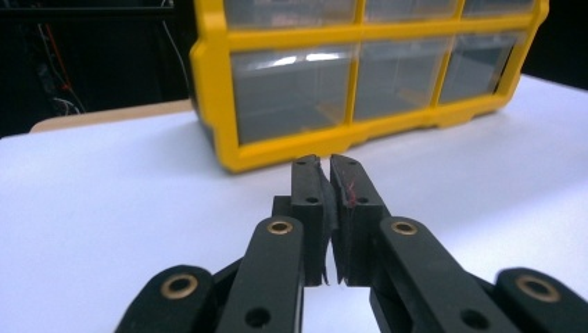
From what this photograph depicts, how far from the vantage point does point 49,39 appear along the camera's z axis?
146.6 cm

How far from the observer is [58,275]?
18.4cm

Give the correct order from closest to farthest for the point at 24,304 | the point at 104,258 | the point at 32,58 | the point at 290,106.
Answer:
1. the point at 24,304
2. the point at 104,258
3. the point at 290,106
4. the point at 32,58

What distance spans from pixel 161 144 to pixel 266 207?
15.8 cm

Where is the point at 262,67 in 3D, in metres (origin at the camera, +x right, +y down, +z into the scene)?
(-0.025, -0.078, 0.237)

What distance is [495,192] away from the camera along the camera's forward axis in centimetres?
26.3

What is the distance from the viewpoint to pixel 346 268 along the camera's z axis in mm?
85

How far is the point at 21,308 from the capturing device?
165 millimetres

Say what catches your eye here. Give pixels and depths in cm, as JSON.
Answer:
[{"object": "cabinet", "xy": [361, 77], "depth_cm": 29.5}]

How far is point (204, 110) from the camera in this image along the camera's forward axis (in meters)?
0.230

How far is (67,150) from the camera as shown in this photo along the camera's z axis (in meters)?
0.311

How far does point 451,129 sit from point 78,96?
1.898 metres

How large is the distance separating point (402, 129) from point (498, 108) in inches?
7.70

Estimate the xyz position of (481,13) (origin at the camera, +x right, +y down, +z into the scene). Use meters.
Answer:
(0.199, -0.163, 0.316)

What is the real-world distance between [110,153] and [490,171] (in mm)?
381

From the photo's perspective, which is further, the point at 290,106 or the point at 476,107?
the point at 476,107

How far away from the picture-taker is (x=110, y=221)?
22.5 cm

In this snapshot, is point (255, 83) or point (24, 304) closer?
point (24, 304)
